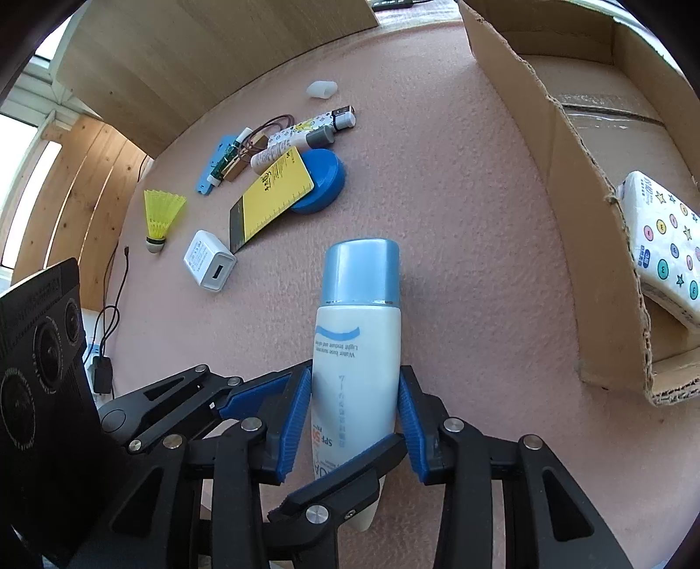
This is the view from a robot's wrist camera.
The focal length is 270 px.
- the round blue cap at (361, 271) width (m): 0.033
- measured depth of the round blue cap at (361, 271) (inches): 4.3
